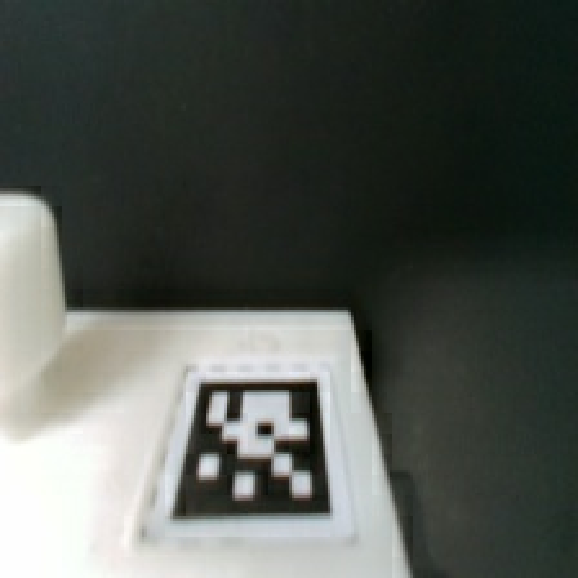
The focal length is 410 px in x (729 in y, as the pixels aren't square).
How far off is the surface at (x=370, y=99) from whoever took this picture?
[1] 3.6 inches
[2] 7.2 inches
1

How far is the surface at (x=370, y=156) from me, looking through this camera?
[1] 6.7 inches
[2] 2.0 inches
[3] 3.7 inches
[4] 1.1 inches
3

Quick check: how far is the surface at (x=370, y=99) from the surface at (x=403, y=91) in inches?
0.3 inches

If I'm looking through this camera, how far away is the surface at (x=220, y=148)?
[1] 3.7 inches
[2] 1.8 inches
1

